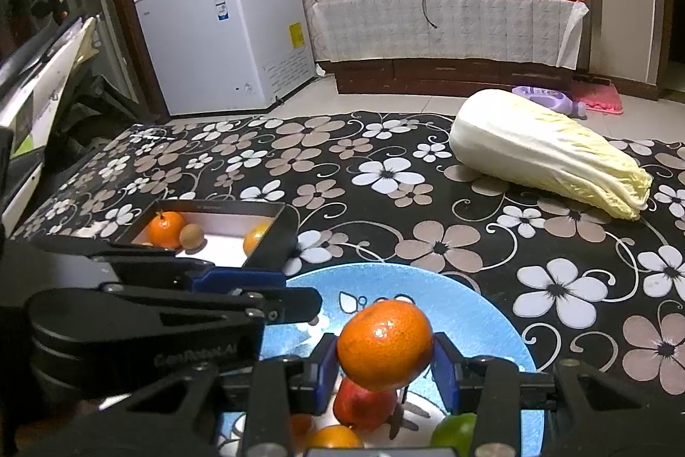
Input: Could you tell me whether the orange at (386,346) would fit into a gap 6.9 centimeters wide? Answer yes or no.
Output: yes
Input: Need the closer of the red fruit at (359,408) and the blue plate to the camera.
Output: the red fruit
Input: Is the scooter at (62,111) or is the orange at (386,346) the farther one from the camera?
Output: the scooter
